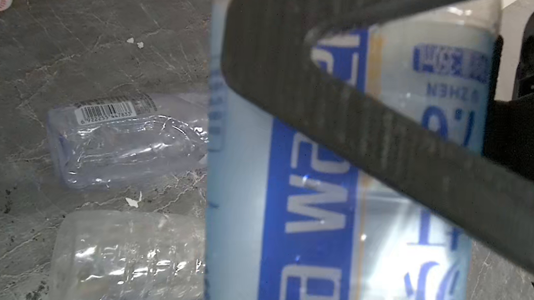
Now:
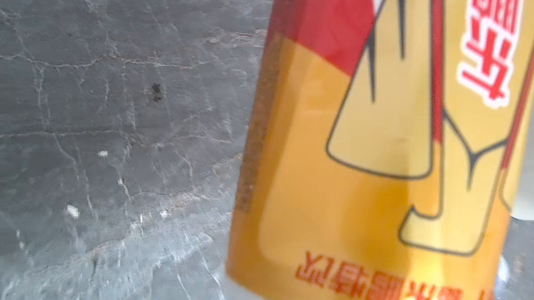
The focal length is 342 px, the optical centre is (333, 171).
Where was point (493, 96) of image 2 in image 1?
moved
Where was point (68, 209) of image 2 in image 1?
out of view
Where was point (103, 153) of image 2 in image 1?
out of view
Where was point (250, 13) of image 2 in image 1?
out of view
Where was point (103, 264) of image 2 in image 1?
out of view
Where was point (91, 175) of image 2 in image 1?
out of view
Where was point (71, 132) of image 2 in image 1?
out of view
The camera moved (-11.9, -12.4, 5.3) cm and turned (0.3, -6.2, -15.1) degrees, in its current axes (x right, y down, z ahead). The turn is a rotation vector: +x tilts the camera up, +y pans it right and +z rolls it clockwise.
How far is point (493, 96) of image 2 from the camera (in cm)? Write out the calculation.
Same point in image 1: it moved, so can't triangulate
Depth ≈ 6.3 cm
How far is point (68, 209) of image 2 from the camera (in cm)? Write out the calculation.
Same point in image 1: out of view, so can't triangulate
Depth ≈ 14.9 cm
